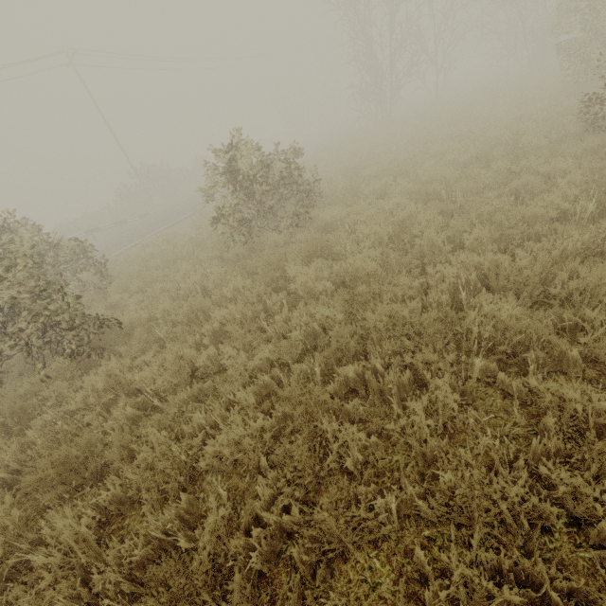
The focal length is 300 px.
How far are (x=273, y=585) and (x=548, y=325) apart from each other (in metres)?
3.60

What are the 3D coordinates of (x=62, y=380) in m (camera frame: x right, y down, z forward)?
(-4.20, 1.35, 5.30)

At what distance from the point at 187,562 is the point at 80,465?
1785mm

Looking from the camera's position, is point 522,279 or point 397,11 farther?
point 397,11

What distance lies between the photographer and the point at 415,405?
266cm

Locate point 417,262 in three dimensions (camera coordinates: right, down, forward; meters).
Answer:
(1.86, -0.66, 4.94)

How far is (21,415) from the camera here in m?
4.75

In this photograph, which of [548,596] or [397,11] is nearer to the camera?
[548,596]

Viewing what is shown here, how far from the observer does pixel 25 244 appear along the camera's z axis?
25.0ft

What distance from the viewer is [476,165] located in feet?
26.8

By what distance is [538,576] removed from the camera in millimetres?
1784

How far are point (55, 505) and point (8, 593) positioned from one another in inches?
30.0

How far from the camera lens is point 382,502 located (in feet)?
7.64

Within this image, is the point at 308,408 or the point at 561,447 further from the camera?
the point at 308,408

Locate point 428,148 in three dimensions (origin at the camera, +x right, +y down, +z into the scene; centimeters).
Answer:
(461, -569, 1113)

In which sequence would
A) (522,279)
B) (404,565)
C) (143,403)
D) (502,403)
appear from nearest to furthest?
(404,565)
(502,403)
(522,279)
(143,403)

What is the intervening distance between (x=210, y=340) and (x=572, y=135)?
9909 millimetres

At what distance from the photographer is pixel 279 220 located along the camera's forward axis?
32.2 ft

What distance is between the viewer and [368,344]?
3.89 m

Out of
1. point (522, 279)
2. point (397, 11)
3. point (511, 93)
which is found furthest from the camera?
point (397, 11)

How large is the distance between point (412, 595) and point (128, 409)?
3.71 meters

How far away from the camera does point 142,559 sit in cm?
266
